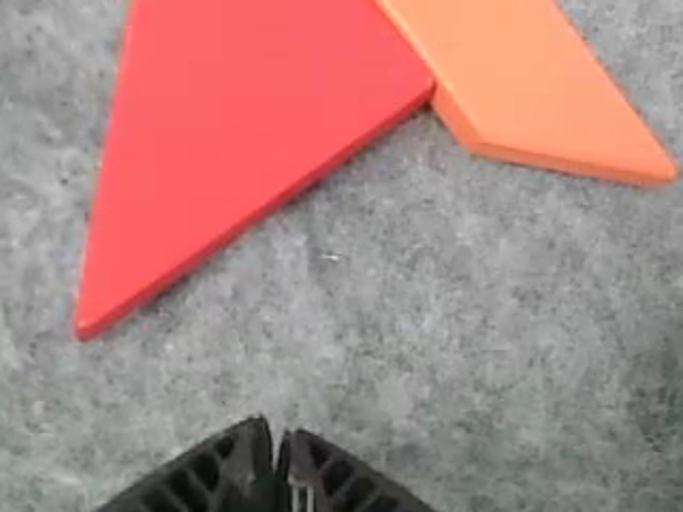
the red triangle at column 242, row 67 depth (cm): 15.0
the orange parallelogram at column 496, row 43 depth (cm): 16.0
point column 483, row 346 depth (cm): 15.6
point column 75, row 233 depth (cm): 15.0
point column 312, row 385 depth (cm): 15.0
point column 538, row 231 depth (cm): 16.2
